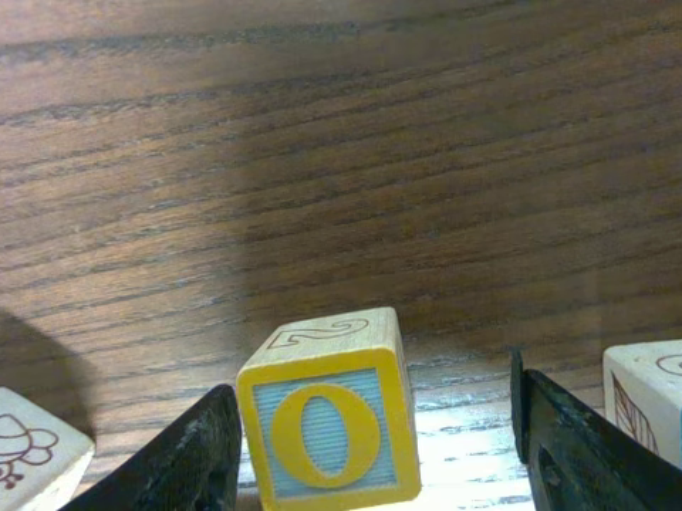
**What depth would a depth sensor at the camera report for the spot at pixel x=63, y=80?**
The spot at pixel x=63, y=80 sits about 113 mm away.

**Estimate the camera's range to the spot at pixel x=201, y=53.**
109 mm or so.

**If I'm looking through this camera, how far away is the spot at pixel x=446, y=56?**
I'd estimate 102 mm.

